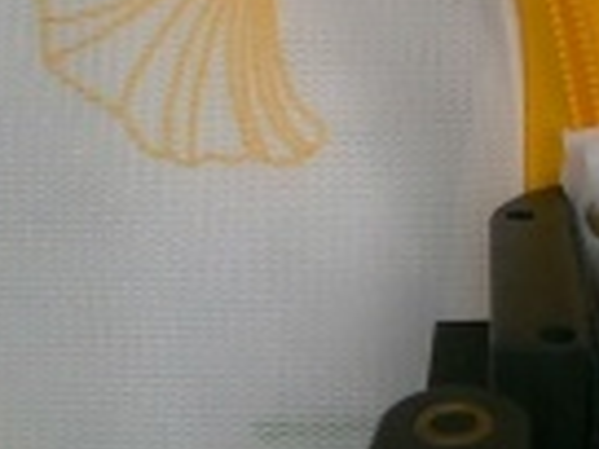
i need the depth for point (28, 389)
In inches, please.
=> Depth: 5 inches.
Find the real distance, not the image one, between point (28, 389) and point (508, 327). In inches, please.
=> About 3 inches apart.
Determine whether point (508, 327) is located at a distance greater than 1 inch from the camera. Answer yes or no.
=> Yes
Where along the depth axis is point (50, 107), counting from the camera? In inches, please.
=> Maybe 5 inches.
